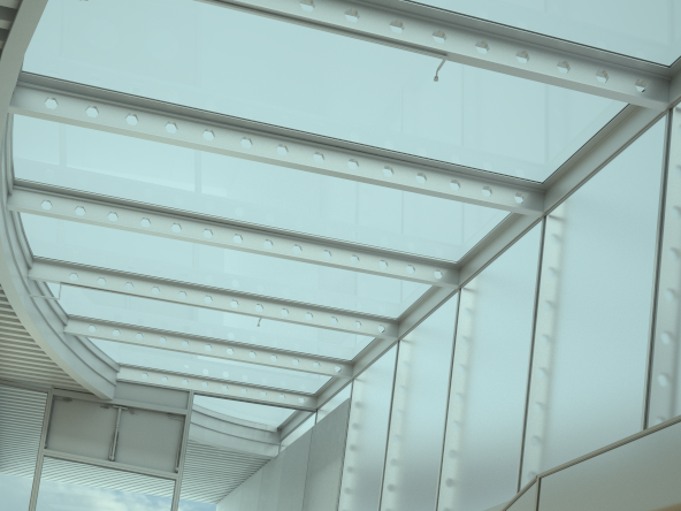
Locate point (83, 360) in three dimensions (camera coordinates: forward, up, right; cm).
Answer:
(1329, -133, -345)

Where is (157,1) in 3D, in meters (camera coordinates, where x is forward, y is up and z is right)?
(7.22, 1.56, -1.21)

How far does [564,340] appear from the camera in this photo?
8.09 m

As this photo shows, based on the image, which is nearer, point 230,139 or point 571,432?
point 571,432

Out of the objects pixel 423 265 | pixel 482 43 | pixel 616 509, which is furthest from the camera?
pixel 423 265

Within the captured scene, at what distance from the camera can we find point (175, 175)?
9292 mm

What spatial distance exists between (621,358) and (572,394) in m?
0.64

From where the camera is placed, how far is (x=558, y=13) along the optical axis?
23.6ft

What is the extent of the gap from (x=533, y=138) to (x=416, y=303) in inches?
136

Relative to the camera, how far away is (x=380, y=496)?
1125cm

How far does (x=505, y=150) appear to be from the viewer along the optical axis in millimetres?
8672

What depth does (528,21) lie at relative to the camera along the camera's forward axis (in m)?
7.26

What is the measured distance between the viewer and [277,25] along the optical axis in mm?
7396

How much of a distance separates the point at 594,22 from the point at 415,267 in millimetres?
3741

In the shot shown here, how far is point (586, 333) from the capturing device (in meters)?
7.78

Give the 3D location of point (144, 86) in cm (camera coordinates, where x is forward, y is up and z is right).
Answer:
(808, 119, -148)

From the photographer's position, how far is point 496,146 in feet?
28.3

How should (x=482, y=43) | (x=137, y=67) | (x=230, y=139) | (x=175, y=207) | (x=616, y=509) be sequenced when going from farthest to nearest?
(x=175, y=207), (x=230, y=139), (x=137, y=67), (x=482, y=43), (x=616, y=509)

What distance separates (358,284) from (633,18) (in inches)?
186

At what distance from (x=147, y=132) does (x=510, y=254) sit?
3.48 m

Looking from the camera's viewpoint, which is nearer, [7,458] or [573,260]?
[573,260]

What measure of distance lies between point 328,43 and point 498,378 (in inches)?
128

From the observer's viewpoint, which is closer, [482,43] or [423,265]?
[482,43]
